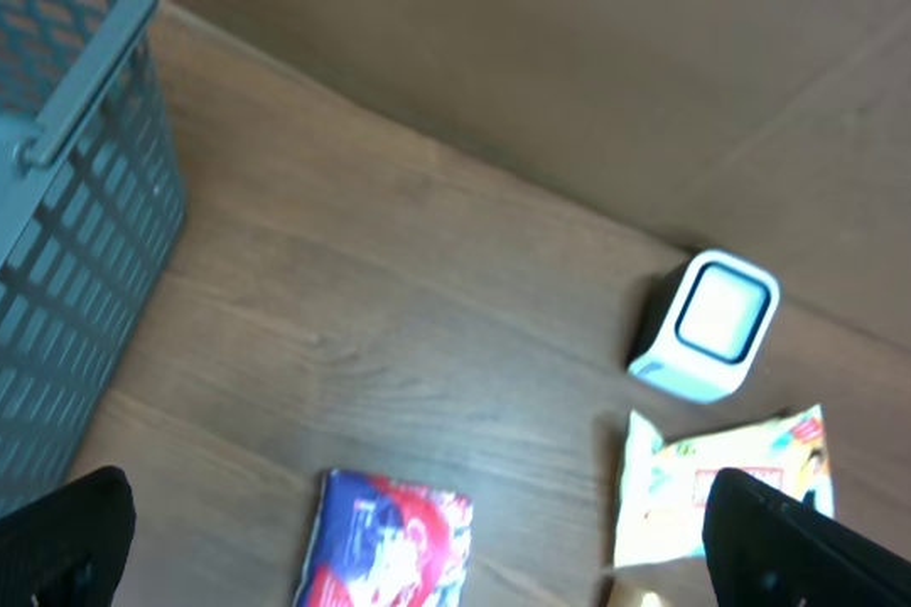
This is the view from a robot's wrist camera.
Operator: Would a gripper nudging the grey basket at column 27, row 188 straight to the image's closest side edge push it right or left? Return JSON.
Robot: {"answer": "left"}
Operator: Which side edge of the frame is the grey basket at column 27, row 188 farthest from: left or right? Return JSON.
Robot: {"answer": "right"}
